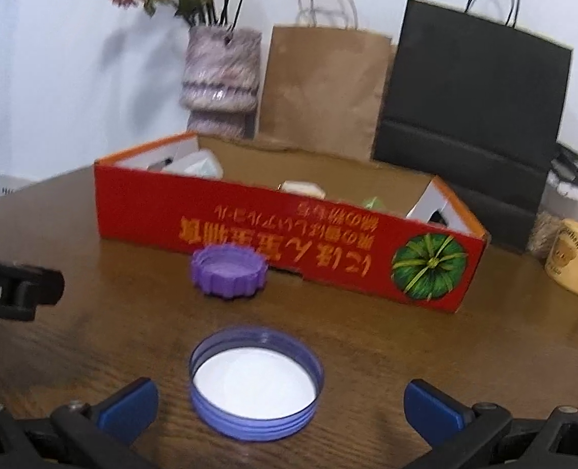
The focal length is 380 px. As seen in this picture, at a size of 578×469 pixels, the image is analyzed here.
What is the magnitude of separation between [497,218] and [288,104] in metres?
0.375

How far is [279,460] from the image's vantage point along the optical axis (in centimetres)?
14.6

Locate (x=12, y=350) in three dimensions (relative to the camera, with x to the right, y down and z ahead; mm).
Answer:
(-165, 62, 173)

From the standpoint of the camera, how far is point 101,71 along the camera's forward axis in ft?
2.557

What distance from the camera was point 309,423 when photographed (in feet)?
0.555

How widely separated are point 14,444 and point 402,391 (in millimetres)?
198

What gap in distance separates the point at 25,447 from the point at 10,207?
0.432 meters

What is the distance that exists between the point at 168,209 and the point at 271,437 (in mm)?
205

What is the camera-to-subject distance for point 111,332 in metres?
0.207

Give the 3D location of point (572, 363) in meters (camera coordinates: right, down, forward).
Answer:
(0.249, 0.101, 0.247)

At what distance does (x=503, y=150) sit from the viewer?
465 millimetres

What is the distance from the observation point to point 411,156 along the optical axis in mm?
517

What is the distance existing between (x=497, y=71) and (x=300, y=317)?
448mm

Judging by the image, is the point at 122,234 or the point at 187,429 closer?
the point at 187,429

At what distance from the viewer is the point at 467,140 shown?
0.483 metres

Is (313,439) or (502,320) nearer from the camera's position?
(313,439)

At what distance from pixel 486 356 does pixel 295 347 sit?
150mm

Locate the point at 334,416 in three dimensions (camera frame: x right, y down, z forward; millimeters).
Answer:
(24, 92, 175)

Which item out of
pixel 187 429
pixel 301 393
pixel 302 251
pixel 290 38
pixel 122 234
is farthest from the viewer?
pixel 290 38

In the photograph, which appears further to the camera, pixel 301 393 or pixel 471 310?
pixel 471 310

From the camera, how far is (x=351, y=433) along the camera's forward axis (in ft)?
0.545

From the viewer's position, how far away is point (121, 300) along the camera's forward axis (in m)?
0.239

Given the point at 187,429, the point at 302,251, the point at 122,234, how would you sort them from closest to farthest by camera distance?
the point at 187,429 → the point at 302,251 → the point at 122,234
